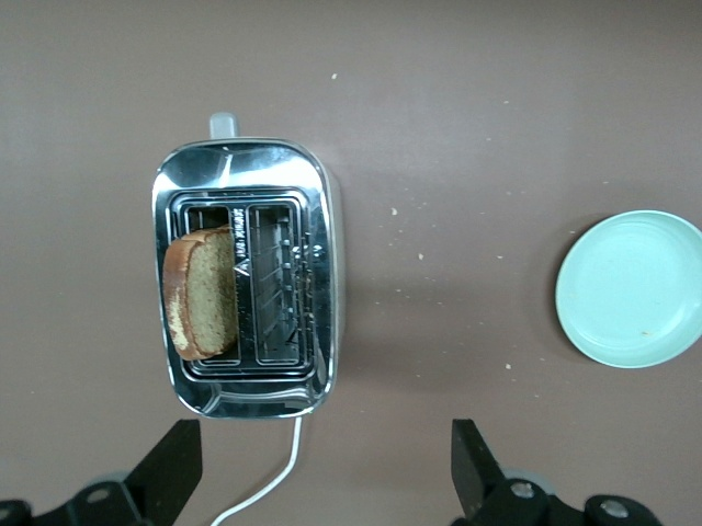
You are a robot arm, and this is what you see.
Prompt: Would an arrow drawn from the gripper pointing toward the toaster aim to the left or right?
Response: left

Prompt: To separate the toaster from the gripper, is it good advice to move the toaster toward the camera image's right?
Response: no

